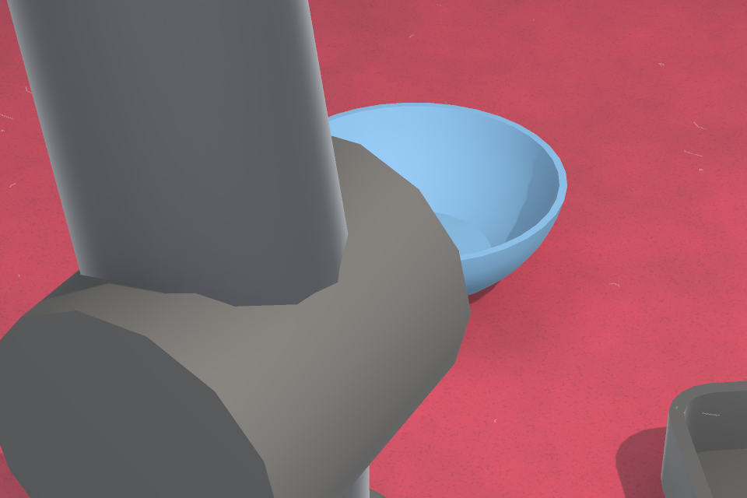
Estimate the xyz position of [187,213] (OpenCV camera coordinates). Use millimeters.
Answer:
(-41, -8, 364)

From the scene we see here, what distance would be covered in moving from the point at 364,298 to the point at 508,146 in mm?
288

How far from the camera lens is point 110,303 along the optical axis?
371 mm

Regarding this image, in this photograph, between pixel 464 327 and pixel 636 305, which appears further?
pixel 636 305

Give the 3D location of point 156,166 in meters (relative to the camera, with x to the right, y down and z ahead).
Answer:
(-0.047, -0.018, 0.358)

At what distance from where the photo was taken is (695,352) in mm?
614

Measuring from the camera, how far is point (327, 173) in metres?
0.387

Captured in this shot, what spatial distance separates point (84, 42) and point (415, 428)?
0.269 m

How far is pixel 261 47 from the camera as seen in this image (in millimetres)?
355

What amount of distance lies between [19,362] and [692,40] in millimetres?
511

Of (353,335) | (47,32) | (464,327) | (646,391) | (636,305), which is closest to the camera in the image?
(47,32)

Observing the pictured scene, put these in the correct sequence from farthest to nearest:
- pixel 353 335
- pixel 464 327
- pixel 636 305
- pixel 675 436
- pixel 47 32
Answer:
pixel 636 305, pixel 675 436, pixel 464 327, pixel 353 335, pixel 47 32

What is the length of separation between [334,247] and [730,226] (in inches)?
13.02

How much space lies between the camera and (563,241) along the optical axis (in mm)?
675

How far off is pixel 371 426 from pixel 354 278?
1.42 inches

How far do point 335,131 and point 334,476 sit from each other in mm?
308

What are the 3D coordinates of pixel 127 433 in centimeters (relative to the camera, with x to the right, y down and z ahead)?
(-5.7, 4.3, 38.2)

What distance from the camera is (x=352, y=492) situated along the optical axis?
1.400 feet

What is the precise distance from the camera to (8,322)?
633mm

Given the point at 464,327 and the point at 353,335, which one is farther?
the point at 464,327

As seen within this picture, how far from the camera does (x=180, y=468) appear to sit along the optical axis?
379 mm

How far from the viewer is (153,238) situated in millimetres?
367

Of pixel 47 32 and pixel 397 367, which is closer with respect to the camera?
pixel 47 32
